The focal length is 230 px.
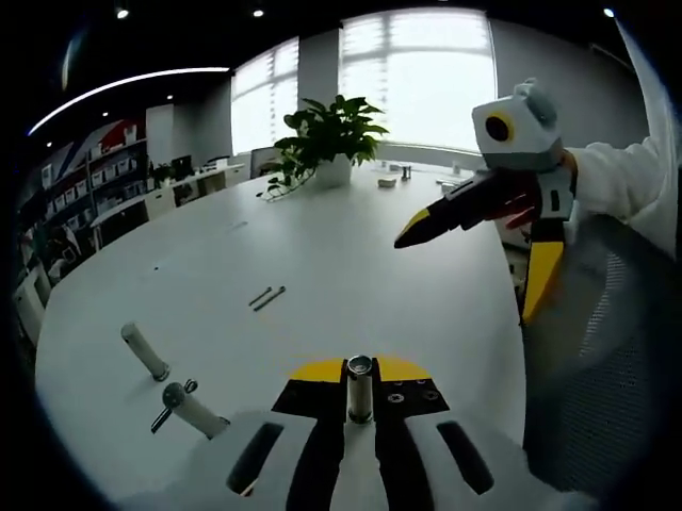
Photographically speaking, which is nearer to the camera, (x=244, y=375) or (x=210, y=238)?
(x=244, y=375)

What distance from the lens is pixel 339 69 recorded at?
1963mm

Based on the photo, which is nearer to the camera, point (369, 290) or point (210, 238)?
point (369, 290)

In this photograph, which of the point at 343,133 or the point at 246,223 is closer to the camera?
the point at 246,223

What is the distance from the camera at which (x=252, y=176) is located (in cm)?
181.6

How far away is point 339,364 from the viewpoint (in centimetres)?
10.5

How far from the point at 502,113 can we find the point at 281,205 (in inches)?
23.59

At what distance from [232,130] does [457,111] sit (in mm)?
3746

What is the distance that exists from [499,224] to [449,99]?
1399 millimetres

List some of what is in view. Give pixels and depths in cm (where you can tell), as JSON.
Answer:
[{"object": "potted plant", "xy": [325, 133], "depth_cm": 70.2}, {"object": "cotter pin", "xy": [167, 412]}]

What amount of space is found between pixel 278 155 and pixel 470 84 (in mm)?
2085

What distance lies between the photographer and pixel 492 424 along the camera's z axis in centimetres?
11.9

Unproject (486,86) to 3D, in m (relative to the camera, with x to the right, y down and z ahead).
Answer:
(1.321, -1.752, 1.471)

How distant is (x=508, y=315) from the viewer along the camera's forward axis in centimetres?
22.6

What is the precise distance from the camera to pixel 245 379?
0.164m

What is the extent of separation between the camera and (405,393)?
75mm

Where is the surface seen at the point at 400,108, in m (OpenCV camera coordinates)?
(0.477, -1.630, 1.984)

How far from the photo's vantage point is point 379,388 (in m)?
0.079
